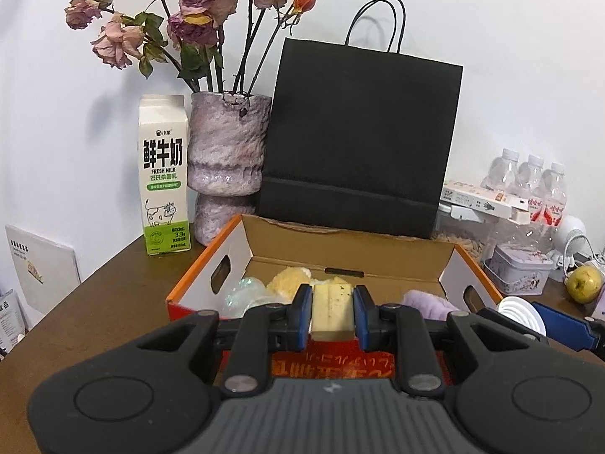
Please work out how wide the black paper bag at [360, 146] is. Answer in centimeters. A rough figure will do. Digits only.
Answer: 25
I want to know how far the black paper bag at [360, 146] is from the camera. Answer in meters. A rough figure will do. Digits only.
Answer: 0.42
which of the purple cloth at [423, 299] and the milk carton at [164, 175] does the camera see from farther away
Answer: milk carton
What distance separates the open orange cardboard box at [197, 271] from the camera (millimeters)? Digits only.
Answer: 288
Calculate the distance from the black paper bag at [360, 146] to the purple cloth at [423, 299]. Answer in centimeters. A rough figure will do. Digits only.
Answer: 22
